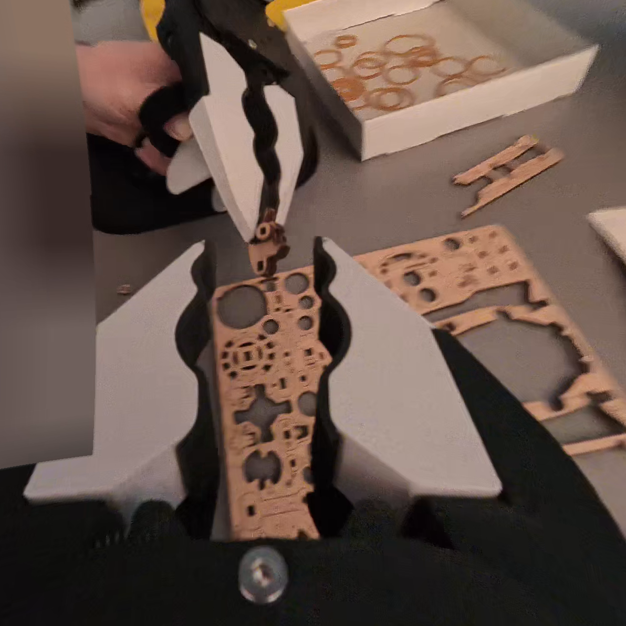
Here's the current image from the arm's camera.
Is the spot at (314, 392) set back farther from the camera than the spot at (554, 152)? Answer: No
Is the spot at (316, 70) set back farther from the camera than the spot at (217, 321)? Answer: Yes
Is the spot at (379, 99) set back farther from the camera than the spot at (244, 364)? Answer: Yes
